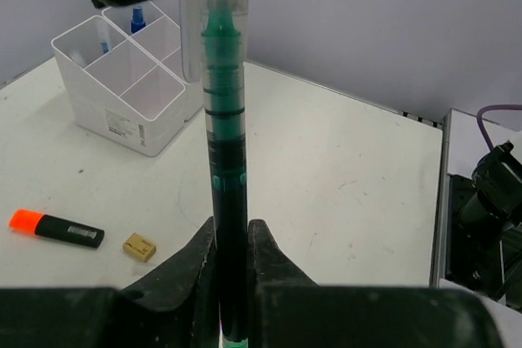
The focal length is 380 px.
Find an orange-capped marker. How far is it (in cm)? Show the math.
Location: (56, 227)
Edge pixels: (11, 218), (102, 239)
Span in the image = sqrt((102 - 11)^2 + (239 - 218)^2) = 93 px
Physical span: about 10.8 cm
Distance from the camera = focal length * physical span / span in the image = 380 * 10.8 / 93 = 44.1 cm
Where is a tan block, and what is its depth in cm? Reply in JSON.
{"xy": [139, 247], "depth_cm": 43.9}
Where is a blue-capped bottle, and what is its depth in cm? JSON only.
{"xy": [136, 18], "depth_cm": 57.4}
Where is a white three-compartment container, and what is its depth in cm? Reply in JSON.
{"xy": [125, 77], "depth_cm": 55.8}
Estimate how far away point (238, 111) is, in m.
0.093
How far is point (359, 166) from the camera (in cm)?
59.9
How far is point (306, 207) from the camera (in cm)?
52.8
